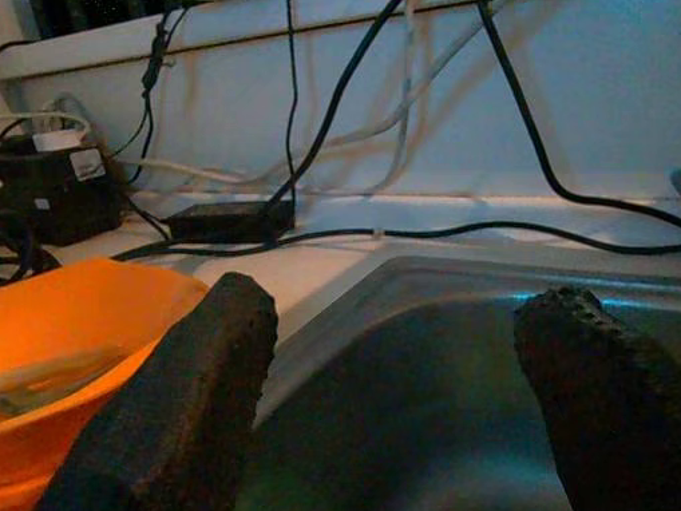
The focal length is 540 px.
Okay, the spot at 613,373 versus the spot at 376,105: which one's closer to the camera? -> spot at 613,373
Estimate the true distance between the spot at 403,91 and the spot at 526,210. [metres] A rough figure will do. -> 0.15
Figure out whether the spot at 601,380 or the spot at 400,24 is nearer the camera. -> spot at 601,380
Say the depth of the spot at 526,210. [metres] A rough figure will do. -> 0.44
